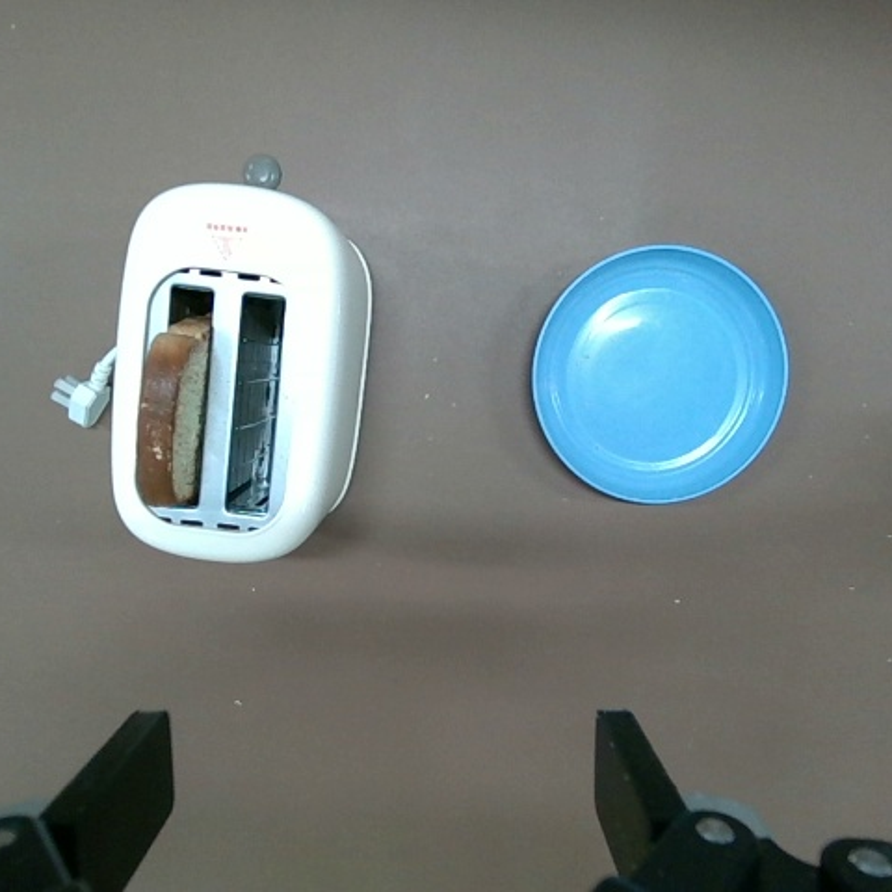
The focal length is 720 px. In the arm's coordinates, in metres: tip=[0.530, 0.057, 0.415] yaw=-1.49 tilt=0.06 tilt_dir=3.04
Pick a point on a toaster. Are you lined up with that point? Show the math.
Toaster: at (249, 259)
Spot straight below the gripper: (425, 452)
Gap right in the picture ≈ -0.092 m
Gap up in the picture ≈ 0.135 m
Picture right, in the arm's axes = (cos(yaw), sin(yaw)) = (cos(-1.49), sin(-1.49)) = (0.081, -0.997)
Picture up, in the arm's axes = (-sin(yaw), cos(yaw)) = (0.997, 0.081)
Move = gap right × picture right + gap up × picture up = -0.092 × (0.081, -0.997) + 0.135 × (0.997, 0.081) = (0.127, 0.103) m
Goal = tip + move = (0.530, 0.057) + (0.127, 0.103) = (0.657, 0.160) m
Distance to move = √(0.127² + 0.103²) = 0.164 m
Lined up (within 0.02 m)? 0.164 ≥ 0.02, so no
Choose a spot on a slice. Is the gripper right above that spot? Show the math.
Slice: at (171, 417)
Spot straight below the gripper: (425, 452)
Gap right in the picture ≈ -0.127 m
Gap up in the picture ≈ 0.050 m
Picture right, in the arm's axes = (cos(yaw), sin(yaw)) = (cos(-1.49), sin(-1.49)) = (0.081, -0.997)
Picture up, in the arm's axes = (-sin(yaw), cos(yaw)) = (0.997, 0.081)
Move = gap right × picture right + gap up × picture up = -0.127 × (0.081, -0.997) + 0.050 × (0.997, 0.081) = (0.040, 0.131) m
Goal = tip + move = (0.530, 0.057) + (0.040, 0.131) = (0.570, 0.188) m
Distance to move = √(0.040² + 0.131²) = 0.137 m
Lined up (within 0.02 m)? 0.137 ≥ 0.02, so no
